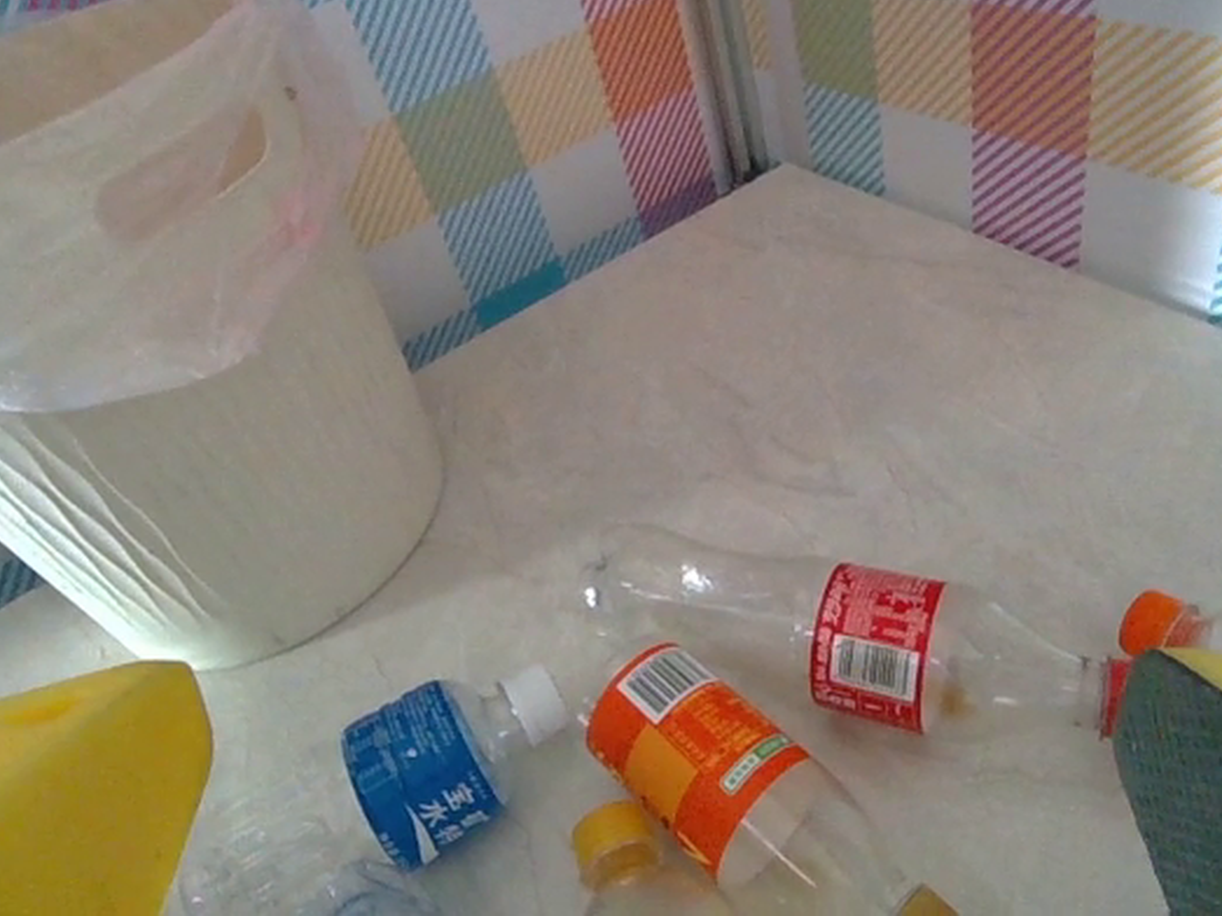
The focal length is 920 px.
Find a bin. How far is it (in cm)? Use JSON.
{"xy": [169, 403], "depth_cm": 39.7}
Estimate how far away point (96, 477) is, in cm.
40.5
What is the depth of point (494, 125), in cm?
72.2
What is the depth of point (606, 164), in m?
0.795
